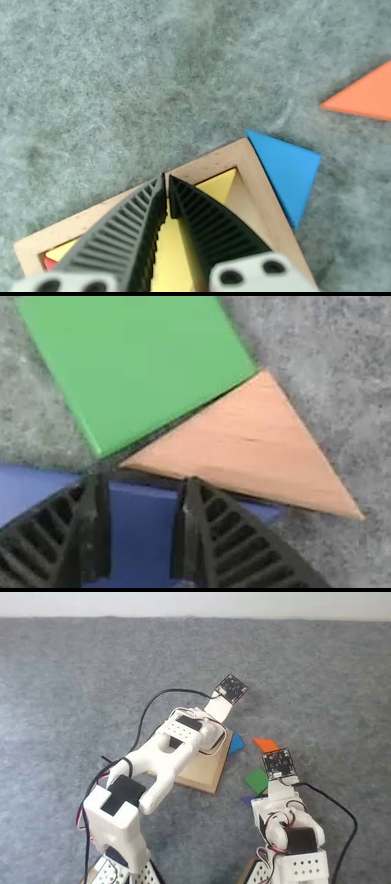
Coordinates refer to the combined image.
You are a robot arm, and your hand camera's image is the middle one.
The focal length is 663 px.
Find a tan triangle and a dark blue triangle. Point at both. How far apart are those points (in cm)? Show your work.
Tan triangle: at (242, 452), depth ≈ 13.0 cm
Dark blue triangle: at (2, 488), depth ≈ 12.8 cm
Difference across the image ≈ 4.7 cm
Depth difference = 13.0 - 12.8 = 0.2 cm
Distance = √(difference across the image² + depth difference²) = √(4.7² + 0.2²) = 4.7 cm
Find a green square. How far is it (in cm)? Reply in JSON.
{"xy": [135, 333], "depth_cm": 13.1}
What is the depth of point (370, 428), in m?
0.141
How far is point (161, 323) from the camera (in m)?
0.132
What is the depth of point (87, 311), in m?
0.132
